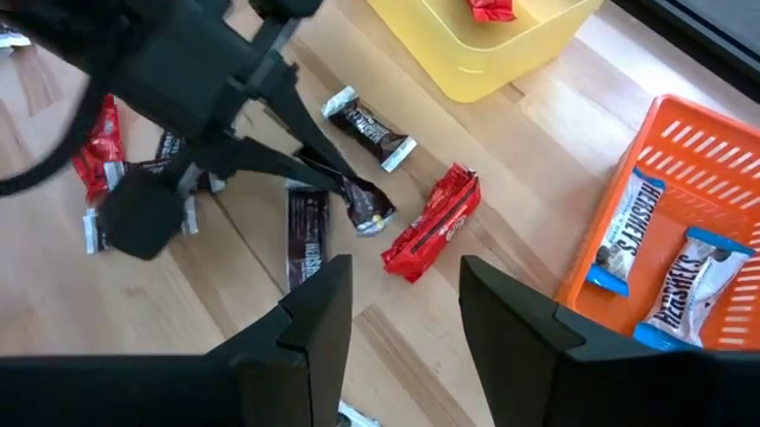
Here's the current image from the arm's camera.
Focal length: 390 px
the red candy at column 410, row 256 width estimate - 0.024 m
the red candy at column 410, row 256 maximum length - 0.081 m
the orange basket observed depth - 0.240 m
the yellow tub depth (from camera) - 0.233 m
